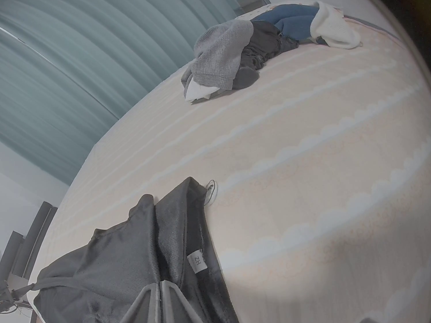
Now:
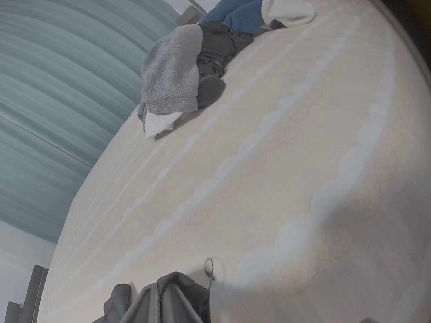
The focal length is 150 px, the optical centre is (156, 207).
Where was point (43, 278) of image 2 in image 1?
[49, 215]
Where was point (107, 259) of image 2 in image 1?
[135, 181]
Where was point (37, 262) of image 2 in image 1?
[47, 199]
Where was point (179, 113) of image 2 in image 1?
[217, 88]
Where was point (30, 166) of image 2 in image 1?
[59, 105]
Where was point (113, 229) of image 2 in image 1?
[144, 161]
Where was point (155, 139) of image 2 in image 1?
[192, 103]
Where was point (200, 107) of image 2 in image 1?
[234, 88]
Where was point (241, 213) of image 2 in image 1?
[237, 154]
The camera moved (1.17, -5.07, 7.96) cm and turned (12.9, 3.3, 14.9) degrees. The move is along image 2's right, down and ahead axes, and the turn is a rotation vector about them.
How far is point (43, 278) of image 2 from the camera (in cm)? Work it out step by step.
Same point in image 1: (49, 215)
Lens distortion: too large to triangulate
Estimated depth ≈ 164.1 cm
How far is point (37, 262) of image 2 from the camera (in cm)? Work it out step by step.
Same point in image 1: (47, 199)
Lens distortion: too large to triangulate
Estimated depth ≈ 173.7 cm
